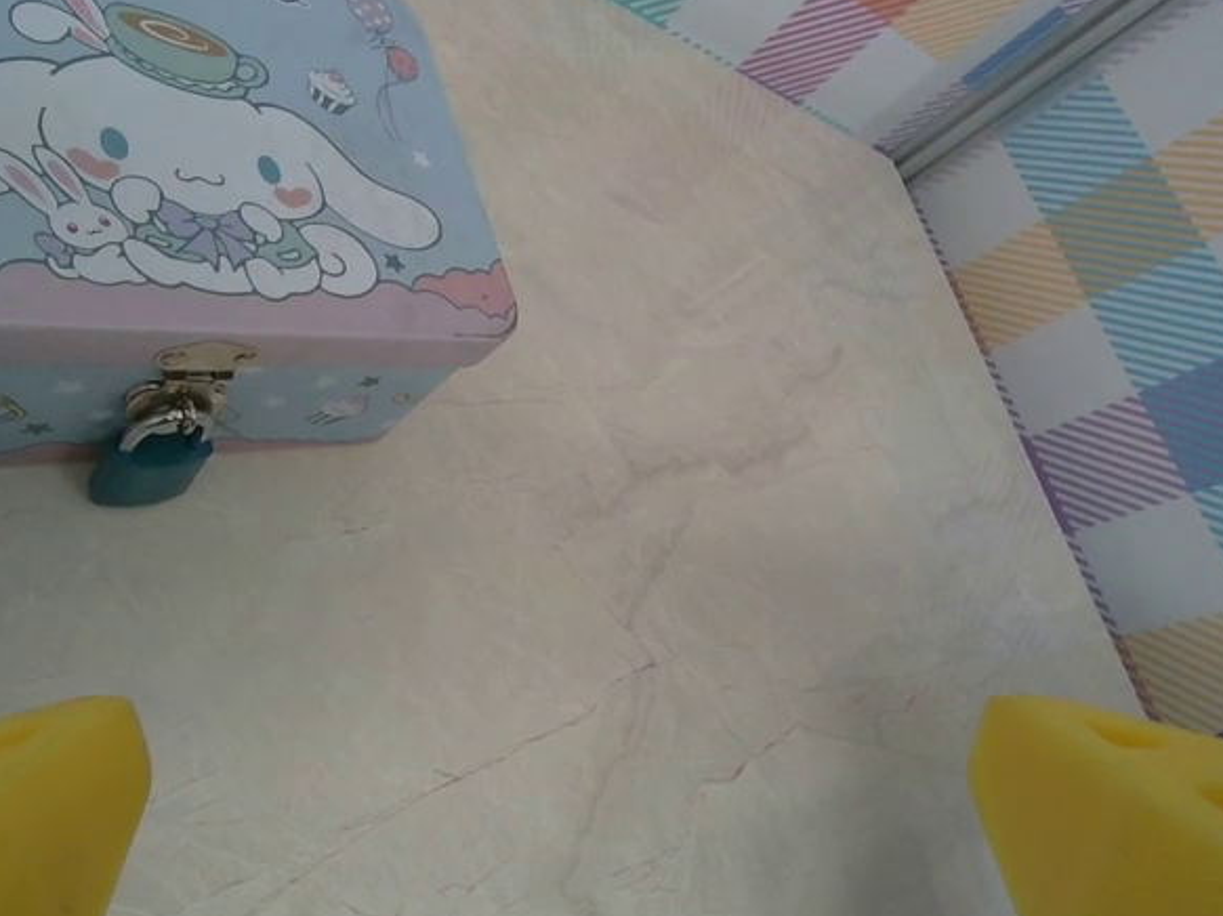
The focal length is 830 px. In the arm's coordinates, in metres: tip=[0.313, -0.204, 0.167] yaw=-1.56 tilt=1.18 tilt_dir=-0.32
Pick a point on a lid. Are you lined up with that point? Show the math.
Lid: at (173, 133)
Spot straight below the gripper: (155, 876)
Offset right in the picture ≈ -0.057 m (measured in the arm's xy plane; from this camera angle, the point appears right of the landing spot)
Offset up in the picture ≈ 0.139 m
Picture right, in the arm's axes = (cos(yaw), sin(yaw)) = (cos(-1.56), sin(-1.56)) = (0.011, -1.000)
Picture up, in the arm's axes = (-sin(yaw), cos(yaw)) = (1.000, 0.011)
Move = offset right × picture right + offset up × picture up = -0.057 × (0.011, -1.000) + 0.139 × (1.000, 0.011) = (0.138, 0.059) m
Goal = tip + move = (0.313, -0.204) + (0.138, 0.059) = (0.451, -0.145) m
Distance to move = √(0.138² + 0.059²) = 0.150 m
Lined up (within 0.02 m)? 0.150 ≥ 0.02, so no
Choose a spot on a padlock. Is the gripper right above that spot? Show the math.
Padlock: at (158, 456)
Spot straight below the gripper: (155, 876)
Offset right in the picture ≈ -0.030 m
Offset up in the picture ≈ 0.088 m
Picture right, in the arm's axes = (cos(yaw), sin(yaw)) = (cos(-1.56), sin(-1.56)) = (0.011, -1.000)
Picture up, in the arm's axes = (-sin(yaw), cos(yaw)) = (1.000, 0.011)
Move = offset right × picture right + offset up × picture up = -0.030 × (0.011, -1.000) + 0.088 × (1.000, 0.011) = (0.088, 0.031) m
Goal = tip + move = (0.313, -0.204) + (0.088, 0.031) = (0.401, -0.173) m
Distance to move = √(0.088² + 0.031²) = 0.093 m
Lined up (within 0.02 m)? 0.093 ≥ 0.02, so no
